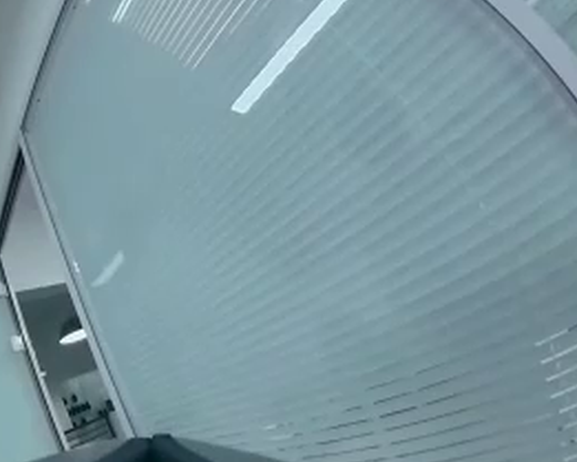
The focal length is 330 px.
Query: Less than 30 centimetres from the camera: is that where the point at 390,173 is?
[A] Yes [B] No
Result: B
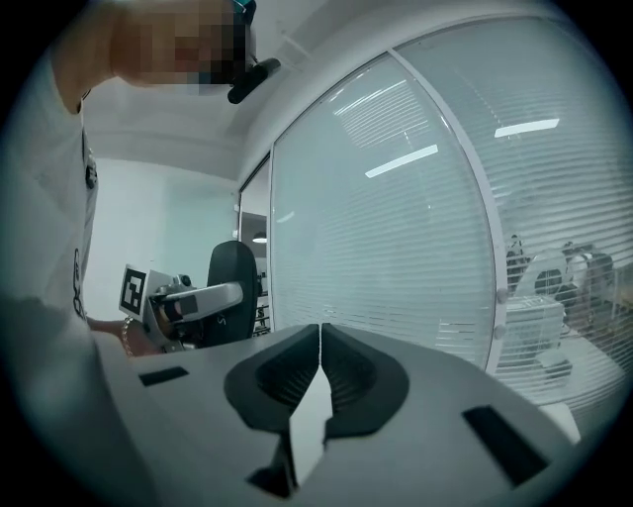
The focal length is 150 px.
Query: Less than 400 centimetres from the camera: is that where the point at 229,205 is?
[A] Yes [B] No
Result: A
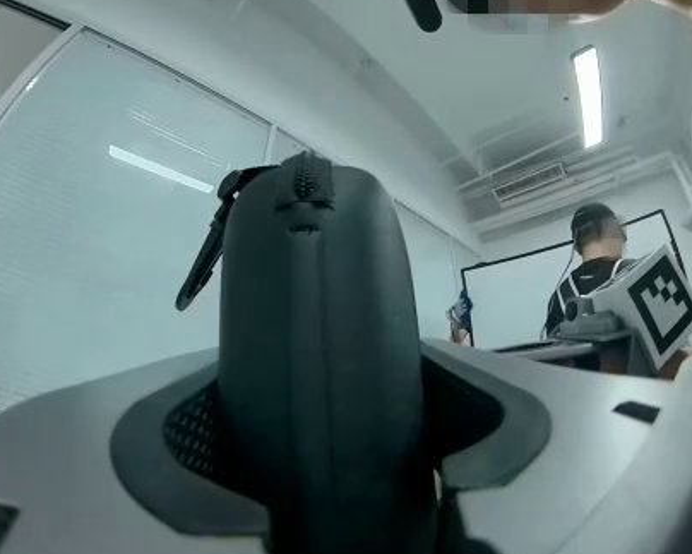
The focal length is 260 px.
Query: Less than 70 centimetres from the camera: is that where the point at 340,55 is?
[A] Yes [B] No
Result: B
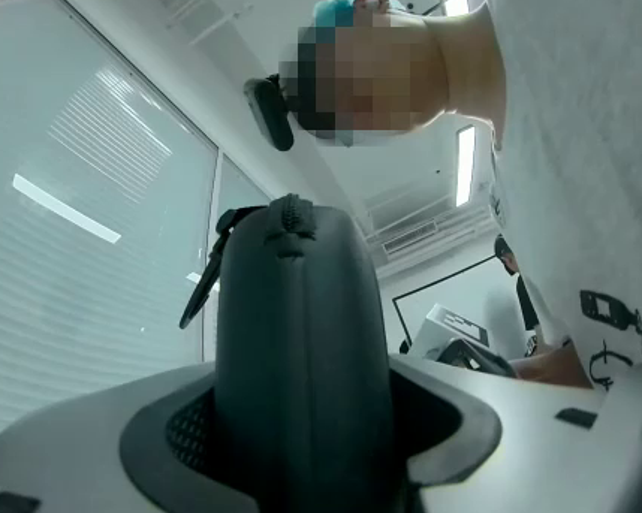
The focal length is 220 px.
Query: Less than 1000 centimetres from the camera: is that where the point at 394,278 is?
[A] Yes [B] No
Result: A
